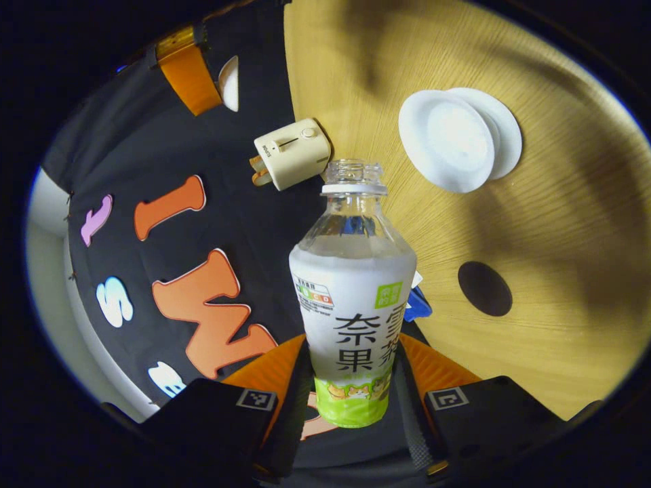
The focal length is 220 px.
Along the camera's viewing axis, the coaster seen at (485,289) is 24.2cm out.
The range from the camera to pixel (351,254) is 7.9cm.
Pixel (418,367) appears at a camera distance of 8.6cm.
